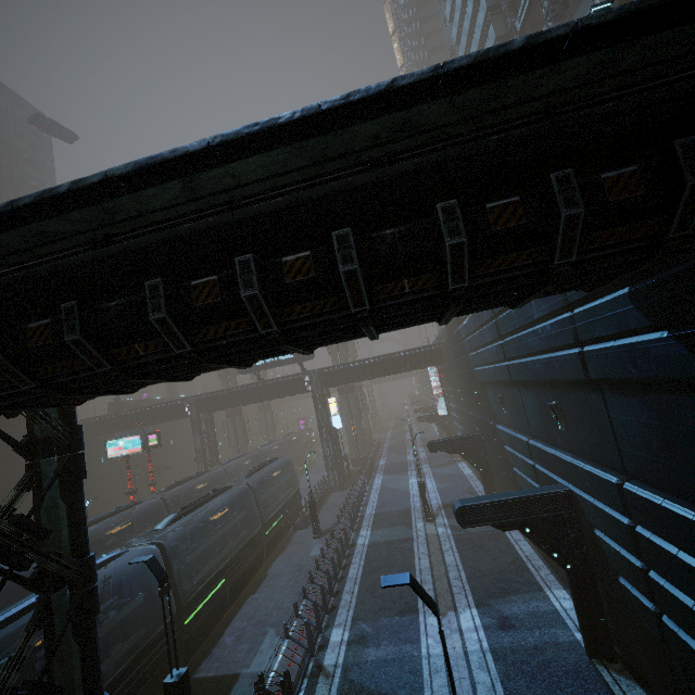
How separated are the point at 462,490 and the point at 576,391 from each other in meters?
20.6

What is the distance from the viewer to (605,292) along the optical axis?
24.0 feet

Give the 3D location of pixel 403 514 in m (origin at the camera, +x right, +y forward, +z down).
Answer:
(4.00, 24.83, 11.91)

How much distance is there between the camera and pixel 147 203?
15.1ft

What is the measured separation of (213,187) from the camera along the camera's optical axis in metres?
4.54

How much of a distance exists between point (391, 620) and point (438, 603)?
2088mm

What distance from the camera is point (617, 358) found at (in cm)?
711

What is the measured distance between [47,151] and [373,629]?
249ft

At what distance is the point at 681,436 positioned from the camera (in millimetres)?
6148

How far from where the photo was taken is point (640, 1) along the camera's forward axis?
317cm

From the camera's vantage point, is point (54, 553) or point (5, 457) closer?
point (54, 553)

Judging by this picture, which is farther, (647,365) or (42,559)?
(42,559)

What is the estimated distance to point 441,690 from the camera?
10375mm

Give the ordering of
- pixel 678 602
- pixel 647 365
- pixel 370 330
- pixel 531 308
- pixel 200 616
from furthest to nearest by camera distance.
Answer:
1. pixel 200 616
2. pixel 531 308
3. pixel 678 602
4. pixel 647 365
5. pixel 370 330

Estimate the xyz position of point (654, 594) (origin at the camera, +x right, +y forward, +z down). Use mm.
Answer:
(6883, 7797, 5543)

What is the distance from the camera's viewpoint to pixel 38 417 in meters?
7.57

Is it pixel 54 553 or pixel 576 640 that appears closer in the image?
pixel 54 553

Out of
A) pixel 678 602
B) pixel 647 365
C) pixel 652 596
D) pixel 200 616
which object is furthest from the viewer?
pixel 200 616

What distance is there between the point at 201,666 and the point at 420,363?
2630 cm

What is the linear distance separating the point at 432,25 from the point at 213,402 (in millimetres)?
69355

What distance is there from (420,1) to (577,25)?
79318 mm

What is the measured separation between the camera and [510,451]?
54.9 ft

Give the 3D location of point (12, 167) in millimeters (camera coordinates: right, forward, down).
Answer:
(-46757, 48500, -25084)
